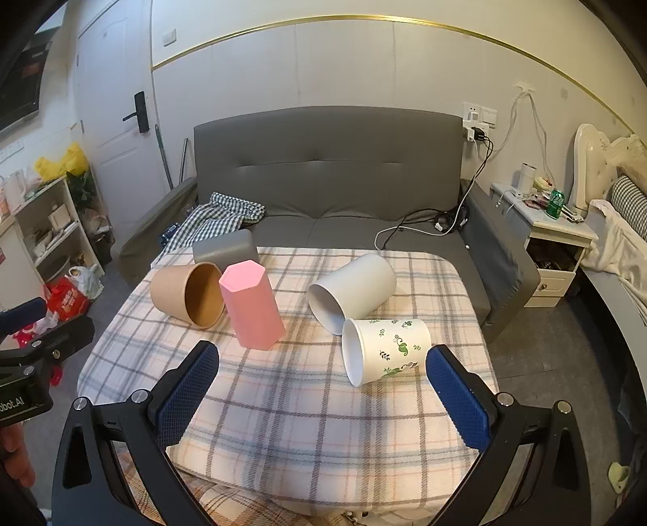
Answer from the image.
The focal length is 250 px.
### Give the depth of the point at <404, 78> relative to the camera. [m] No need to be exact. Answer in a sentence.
Along the camera's viewing axis, the point at <404, 78> is 0.73 meters out.

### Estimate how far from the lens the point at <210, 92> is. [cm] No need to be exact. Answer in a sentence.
The camera is separated from the point at <210, 92> by 83 centimeters.

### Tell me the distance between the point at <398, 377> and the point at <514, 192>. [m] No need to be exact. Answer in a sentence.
The actual distance between the point at <398, 377> and the point at <514, 192> is close to 1.04 meters.

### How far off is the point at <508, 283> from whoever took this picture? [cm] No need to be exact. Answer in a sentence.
The point at <508, 283> appears at a camera distance of 53 centimeters.

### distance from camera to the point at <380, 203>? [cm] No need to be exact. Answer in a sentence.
From the viewpoint of this photo, the point at <380, 203> is 93 centimeters away.

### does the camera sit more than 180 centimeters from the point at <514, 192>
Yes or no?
no

